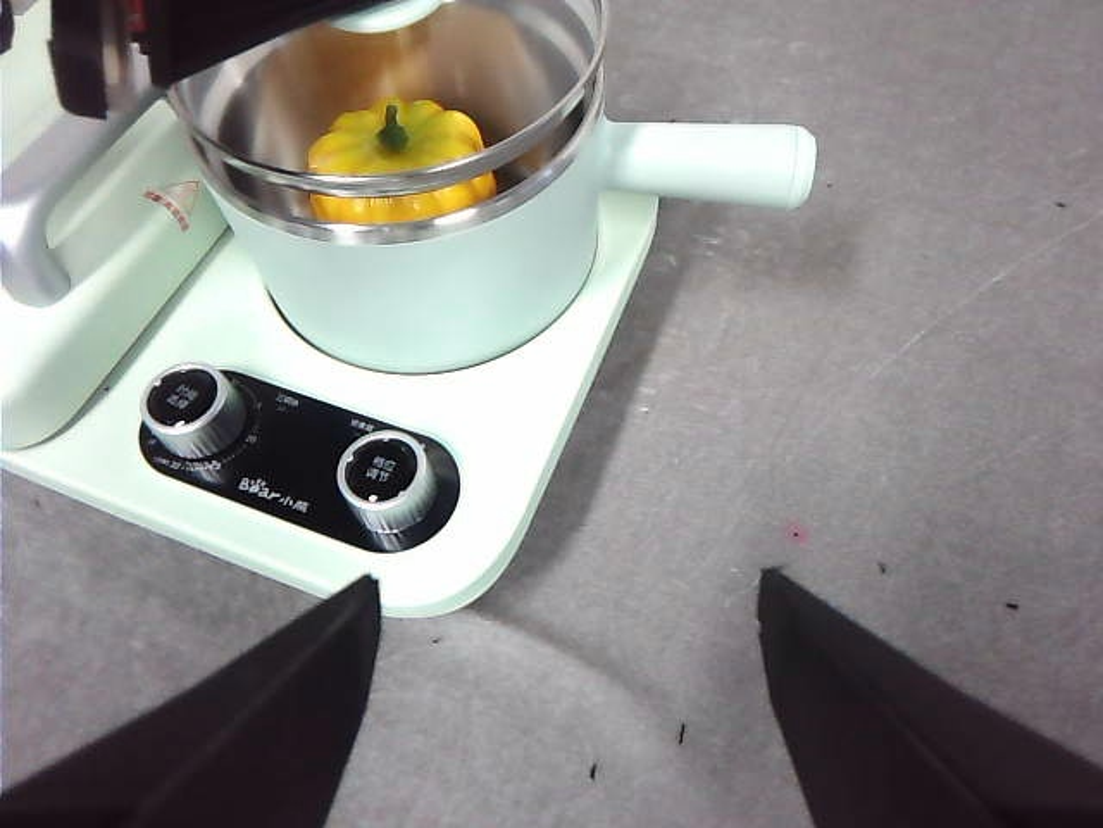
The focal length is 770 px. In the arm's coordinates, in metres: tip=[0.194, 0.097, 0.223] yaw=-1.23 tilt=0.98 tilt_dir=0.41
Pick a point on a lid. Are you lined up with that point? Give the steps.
Lid: pixel (547, 133)
Going straight down, the gripper lands at: (613, 801)
Error right in the image ≈ -0.013 m
Error up in the image ≈ 0.184 m
Image right, in the arm's axes = (cos(yaw), sin(yaw)) = (cos(-1.23), sin(-1.23)) = (0.334, -0.942)
Image up, in the arm's axes = (-sin(yaw), cos(yaw)) = (0.942, 0.334)
Move = error right * image right + error up * image up = -0.013 * (0.334, -0.942) + 0.184 * (0.942, 0.334) = (0.169, 0.074) m
Goal = tip + move = (0.194, 0.097) + (0.169, 0.074) = (0.363, 0.171) m
Distance to move = sqrt(0.169^2 + 0.074^2) = 0.184 m
Lined up (within 0.02 m)? 0.184 >= 0.02, so no
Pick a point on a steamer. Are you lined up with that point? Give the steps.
Steamer: pixel (429, 283)
Going straight down, the gripper lands at: (613, 801)
Error right in the image ≈ -0.058 m
Error up in the image ≈ 0.151 m
Image right, in the arm's axes = (cos(yaw), sin(yaw)) = (cos(-1.23), sin(-1.23)) = (0.334, -0.942)
Image up, in the arm's axes = (-sin(yaw), cos(yaw)) = (0.942, 0.334)
Move = error right * image right + error up * image up = -0.058 * (0.334, -0.942) + 0.151 * (0.942, 0.334) = (0.123, 0.105) m
Goal = tip + move = (0.194, 0.097) + (0.123, 0.105) = (0.317, 0.202) m
Distance to move = sqrt(0.123^2 + 0.105^2) = 0.162 m
Lined up (within 0.02 m)? 0.162 >= 0.02, so no
